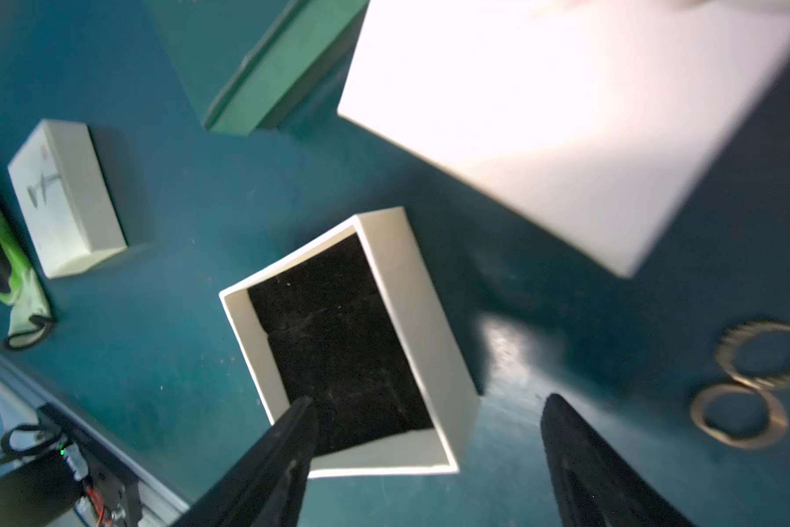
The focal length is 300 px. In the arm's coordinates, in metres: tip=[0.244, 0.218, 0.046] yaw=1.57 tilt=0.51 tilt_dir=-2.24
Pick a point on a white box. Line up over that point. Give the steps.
White box: pixel (441, 375)
Spot straight below the gripper: (423, 420)
Error right in the picture ≈ 0.002 m
Error up in the picture ≈ 0.009 m
Picture right, in the arm's axes = (cos(yaw), sin(yaw)) = (cos(1.57), sin(1.57)) = (0.001, 1.000)
Picture up, in the arm's axes = (-sin(yaw), cos(yaw)) = (-1.000, 0.001)
Move = error right × picture right + error up × picture up = 0.002 × (0.001, 1.000) + 0.009 × (-1.000, 0.001) = (-0.009, 0.002) m
Target = tip + move = (0.244, 0.218) + (-0.009, 0.002) = (0.235, 0.220) m
Distance to move = √((-0.009)² + 0.002²) = 0.009 m
Lined up before the move (within 0.02 m)? 0.009 < 0.02, so yes
